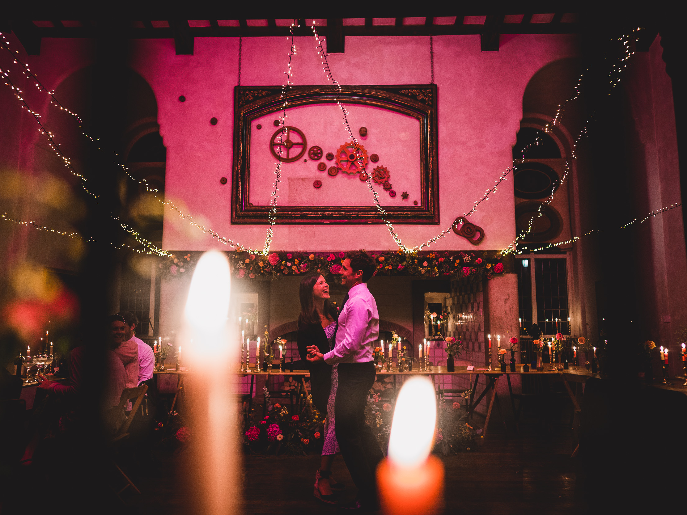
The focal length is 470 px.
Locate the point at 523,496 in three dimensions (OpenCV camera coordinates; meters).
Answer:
(1.44, 1.92, 3.78)

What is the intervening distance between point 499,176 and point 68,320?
738 cm

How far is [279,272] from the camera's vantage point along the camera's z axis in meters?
7.21

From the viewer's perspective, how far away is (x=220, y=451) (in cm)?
511

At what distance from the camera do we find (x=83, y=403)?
1.70 m

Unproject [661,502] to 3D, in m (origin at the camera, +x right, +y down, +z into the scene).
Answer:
(1.58, 1.21, 2.35)

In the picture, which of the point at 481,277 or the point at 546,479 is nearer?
the point at 546,479

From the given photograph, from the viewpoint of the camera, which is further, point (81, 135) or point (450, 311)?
point (450, 311)

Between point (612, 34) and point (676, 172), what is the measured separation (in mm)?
2156

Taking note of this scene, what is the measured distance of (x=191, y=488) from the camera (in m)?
3.90

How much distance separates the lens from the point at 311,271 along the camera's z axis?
710 centimetres

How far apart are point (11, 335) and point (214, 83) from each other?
4863mm

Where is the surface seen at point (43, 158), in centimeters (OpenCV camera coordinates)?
(-478, -157, 733)

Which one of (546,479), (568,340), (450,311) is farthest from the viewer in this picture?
(450,311)

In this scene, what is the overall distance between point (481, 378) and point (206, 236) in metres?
5.24

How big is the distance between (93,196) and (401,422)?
4.21 metres

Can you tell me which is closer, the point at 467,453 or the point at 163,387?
the point at 467,453

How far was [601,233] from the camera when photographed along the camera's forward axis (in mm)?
7499

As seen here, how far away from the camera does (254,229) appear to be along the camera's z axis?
7.38 meters

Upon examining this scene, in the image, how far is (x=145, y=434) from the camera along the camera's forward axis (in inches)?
163

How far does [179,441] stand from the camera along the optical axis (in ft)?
16.9

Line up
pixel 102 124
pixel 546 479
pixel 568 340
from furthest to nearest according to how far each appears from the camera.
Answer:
pixel 568 340, pixel 546 479, pixel 102 124

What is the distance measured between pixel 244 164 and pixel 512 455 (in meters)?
5.53
